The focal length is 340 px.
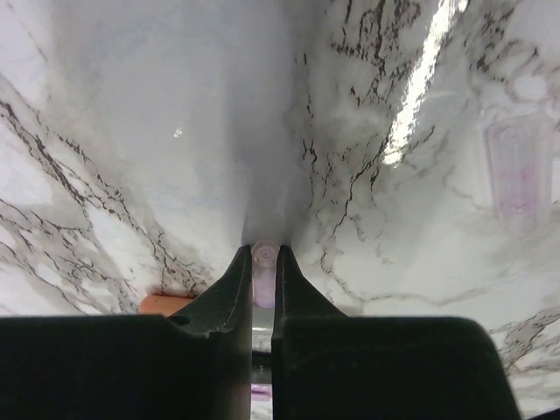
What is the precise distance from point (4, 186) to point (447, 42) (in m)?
0.168

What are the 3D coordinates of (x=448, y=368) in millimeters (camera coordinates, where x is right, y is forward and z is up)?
(15, 31, -14)

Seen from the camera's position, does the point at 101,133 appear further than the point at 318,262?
No

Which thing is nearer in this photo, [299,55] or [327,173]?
[299,55]

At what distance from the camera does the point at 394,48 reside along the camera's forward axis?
0.084 metres

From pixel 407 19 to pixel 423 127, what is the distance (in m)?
0.030

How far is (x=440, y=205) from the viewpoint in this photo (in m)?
0.119

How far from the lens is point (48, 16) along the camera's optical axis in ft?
0.289

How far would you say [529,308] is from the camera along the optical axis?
158mm

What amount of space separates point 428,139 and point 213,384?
0.281 feet

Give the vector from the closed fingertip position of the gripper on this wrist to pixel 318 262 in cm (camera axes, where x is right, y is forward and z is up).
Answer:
(2.2, 0.3, -0.2)

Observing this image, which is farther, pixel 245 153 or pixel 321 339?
pixel 245 153

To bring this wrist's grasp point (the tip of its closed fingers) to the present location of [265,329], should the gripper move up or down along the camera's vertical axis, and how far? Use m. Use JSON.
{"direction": "down", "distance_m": 0.042}

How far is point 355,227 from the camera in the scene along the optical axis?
13.2cm

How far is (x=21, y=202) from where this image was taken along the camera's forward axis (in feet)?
0.480

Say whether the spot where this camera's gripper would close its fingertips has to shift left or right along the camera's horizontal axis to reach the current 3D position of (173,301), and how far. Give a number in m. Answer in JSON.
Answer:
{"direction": "left", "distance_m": 0.052}

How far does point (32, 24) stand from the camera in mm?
90

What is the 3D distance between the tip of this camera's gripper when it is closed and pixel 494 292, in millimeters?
103

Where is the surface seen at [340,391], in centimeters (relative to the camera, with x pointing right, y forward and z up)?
(0.5, 3.0, -1.6)

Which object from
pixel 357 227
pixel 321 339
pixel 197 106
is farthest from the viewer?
pixel 357 227

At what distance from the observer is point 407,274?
150mm

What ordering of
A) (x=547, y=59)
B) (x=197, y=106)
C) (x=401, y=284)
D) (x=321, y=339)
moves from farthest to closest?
(x=401, y=284)
(x=197, y=106)
(x=547, y=59)
(x=321, y=339)

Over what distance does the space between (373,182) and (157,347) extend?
0.299ft

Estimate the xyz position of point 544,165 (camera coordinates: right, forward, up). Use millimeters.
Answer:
(79, 102, 14)

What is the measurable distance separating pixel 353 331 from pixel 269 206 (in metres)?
0.098

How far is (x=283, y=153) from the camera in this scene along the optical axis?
11.1 cm

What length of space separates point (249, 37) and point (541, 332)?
7.74 inches
